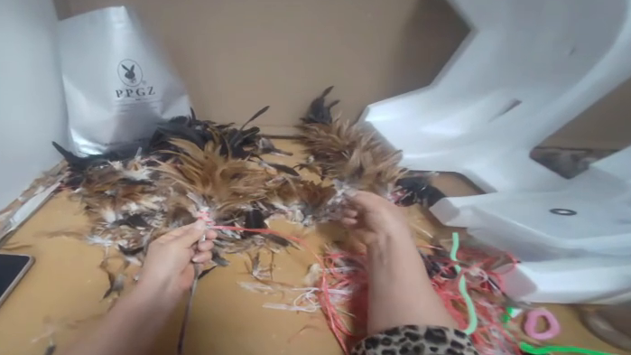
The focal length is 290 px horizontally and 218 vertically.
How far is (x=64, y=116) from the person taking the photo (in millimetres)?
503

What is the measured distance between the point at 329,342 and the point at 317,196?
1.008 ft

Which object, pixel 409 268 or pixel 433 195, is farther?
pixel 433 195

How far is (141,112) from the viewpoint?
0.54 metres

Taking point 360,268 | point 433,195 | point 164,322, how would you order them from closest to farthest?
point 164,322
point 360,268
point 433,195

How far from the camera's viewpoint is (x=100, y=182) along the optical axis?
0.45 meters

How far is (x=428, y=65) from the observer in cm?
87.4

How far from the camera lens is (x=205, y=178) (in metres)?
0.31

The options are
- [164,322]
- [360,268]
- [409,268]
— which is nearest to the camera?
[164,322]

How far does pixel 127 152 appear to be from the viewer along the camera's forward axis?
1.890 feet

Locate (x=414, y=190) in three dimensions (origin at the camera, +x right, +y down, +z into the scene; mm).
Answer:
(190, 43, 711)

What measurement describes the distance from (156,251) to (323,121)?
679 millimetres

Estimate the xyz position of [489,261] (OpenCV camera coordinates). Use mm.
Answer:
(247, 176, 532)

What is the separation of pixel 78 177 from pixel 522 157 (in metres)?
0.93

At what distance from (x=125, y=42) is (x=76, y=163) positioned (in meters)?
0.32

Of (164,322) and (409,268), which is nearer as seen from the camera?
(164,322)

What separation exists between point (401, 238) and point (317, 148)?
0.40 m

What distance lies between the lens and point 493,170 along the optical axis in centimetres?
78.8

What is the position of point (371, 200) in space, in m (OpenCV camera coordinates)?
(0.068, 0.044, 0.434)

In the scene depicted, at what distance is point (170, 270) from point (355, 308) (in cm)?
27.2

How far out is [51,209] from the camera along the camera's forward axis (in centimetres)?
40.7

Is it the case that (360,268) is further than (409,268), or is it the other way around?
(360,268)

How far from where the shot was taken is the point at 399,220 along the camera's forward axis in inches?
16.22
